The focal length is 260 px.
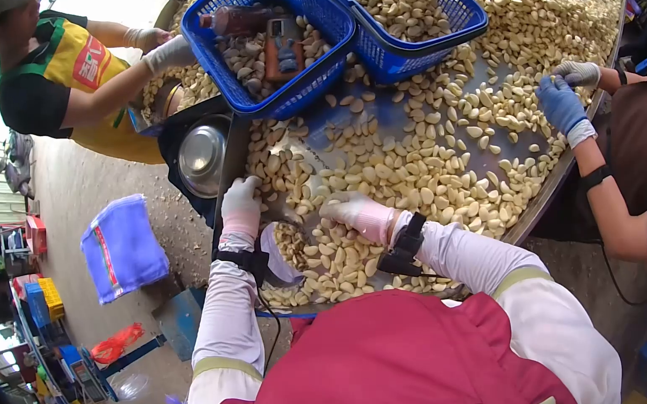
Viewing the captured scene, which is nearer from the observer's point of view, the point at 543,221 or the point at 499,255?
the point at 499,255

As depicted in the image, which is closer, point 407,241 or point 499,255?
point 499,255

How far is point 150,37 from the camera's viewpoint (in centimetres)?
50.2

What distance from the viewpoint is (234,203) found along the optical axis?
1.521ft

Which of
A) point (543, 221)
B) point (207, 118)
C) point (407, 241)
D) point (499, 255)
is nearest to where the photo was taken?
point (499, 255)

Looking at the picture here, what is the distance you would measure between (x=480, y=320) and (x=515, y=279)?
14.4 centimetres

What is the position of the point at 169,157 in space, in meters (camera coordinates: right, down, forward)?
(-0.411, -0.112, 0.587)

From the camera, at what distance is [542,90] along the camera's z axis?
1.022 ft

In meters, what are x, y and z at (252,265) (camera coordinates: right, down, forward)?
(-0.128, 0.114, 0.441)

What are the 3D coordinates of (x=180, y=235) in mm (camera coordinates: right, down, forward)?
(-923, 223, 1462)

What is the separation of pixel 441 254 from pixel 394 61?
0.310 meters

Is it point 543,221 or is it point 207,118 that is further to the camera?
point 207,118

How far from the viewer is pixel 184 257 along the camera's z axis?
1.450 metres

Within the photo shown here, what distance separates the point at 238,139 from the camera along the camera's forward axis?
0.487 metres

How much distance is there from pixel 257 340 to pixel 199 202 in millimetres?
360

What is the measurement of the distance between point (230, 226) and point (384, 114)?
0.422m

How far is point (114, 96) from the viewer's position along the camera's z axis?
0.487m

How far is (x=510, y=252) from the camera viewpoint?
28.1cm

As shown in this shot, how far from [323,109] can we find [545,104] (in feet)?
1.470

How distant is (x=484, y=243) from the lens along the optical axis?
0.300 meters

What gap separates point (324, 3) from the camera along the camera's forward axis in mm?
332

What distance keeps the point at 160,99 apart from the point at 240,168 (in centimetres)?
45.2

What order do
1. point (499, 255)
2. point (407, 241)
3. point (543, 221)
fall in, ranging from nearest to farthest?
point (499, 255) → point (407, 241) → point (543, 221)
